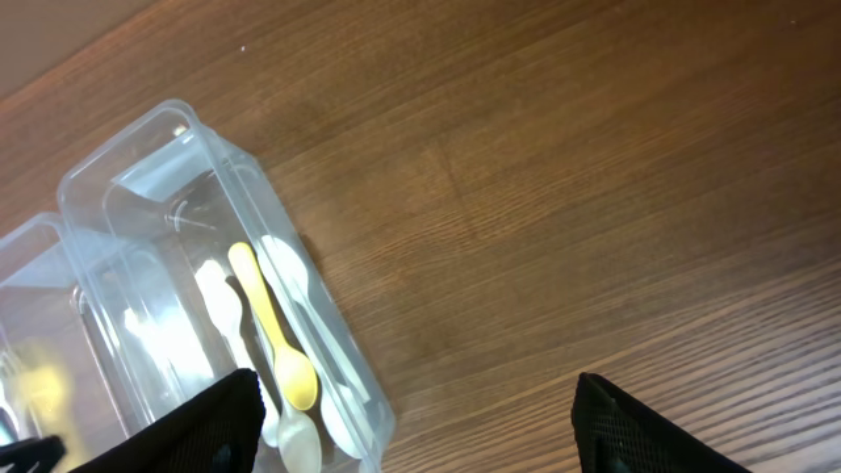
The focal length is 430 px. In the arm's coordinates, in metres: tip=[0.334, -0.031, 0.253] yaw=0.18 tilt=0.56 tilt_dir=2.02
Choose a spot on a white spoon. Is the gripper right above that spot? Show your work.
White spoon: at (224, 302)
Going straight down, the gripper lands at: (470, 313)
Gap right in the picture ≈ -0.228 m
Gap up in the picture ≈ 0.004 m
Picture right, in the arm's axes = (cos(yaw), sin(yaw)) = (cos(0.18), sin(0.18)) = (0.984, 0.179)
Picture up, in the arm's axes = (-sin(yaw), cos(yaw)) = (-0.179, 0.984)
Move = gap right × picture right + gap up × picture up = -0.228 × (0.984, 0.179) + 0.004 × (-0.179, 0.984) = (-0.225, -0.037) m
Target = tip + move = (0.334, -0.031) + (-0.225, -0.037) = (0.109, -0.068) m
Distance to move = √((-0.225)² + (-0.037)²) = 0.228 m
Lined up (within 0.02 m)? 0.228 ≥ 0.02, so no
